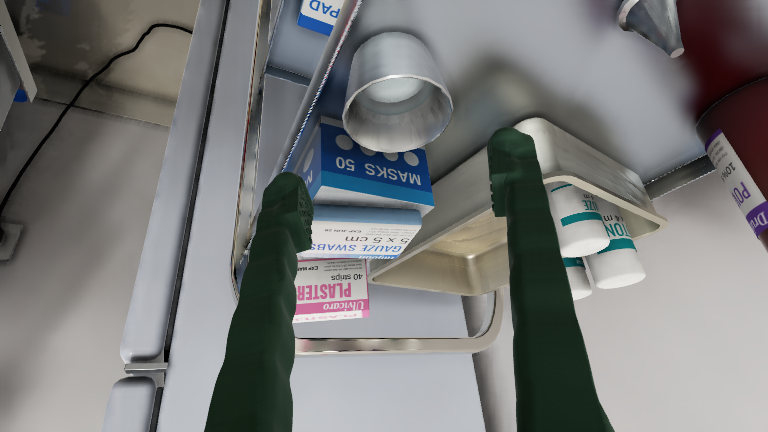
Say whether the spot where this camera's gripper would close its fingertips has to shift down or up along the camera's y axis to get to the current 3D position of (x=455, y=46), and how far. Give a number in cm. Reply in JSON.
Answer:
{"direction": "up", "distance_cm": 8.4}

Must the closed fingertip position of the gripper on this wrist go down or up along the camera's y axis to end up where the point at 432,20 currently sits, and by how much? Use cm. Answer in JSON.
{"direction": "up", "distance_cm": 9.1}

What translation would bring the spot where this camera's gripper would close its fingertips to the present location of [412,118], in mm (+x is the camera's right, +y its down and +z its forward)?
(13, -45, 73)

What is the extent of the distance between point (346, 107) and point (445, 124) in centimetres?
6.1

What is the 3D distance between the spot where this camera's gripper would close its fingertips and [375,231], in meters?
0.101

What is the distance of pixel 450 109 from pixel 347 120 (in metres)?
0.059

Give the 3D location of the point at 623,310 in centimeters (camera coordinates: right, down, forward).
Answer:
(28.7, 11.3, 44.7)

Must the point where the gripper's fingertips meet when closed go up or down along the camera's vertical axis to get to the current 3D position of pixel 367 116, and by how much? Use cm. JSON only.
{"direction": "up", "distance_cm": 4.6}

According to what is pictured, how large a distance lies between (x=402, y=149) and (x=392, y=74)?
0.062 metres

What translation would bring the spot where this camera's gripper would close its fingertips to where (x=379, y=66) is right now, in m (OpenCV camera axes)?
(-0.008, -0.059, 0.022)

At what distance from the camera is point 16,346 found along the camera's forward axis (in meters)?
0.748

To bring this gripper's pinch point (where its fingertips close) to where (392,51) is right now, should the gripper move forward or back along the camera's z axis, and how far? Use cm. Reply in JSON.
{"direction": "forward", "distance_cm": 2.8}

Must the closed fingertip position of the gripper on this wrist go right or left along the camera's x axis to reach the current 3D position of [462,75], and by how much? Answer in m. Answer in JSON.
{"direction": "right", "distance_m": 0.046}

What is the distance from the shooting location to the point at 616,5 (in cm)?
21.1

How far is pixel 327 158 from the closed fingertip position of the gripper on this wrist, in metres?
0.091

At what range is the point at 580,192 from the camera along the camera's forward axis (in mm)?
333

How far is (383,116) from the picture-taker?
248 mm

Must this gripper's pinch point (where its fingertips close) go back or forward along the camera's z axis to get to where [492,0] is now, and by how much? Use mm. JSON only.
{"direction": "forward", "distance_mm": 29}

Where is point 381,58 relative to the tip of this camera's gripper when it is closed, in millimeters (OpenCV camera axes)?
(-7, -65, 26)

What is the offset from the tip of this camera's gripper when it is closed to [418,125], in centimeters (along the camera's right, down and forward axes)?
(1.7, -4.0, 6.9)
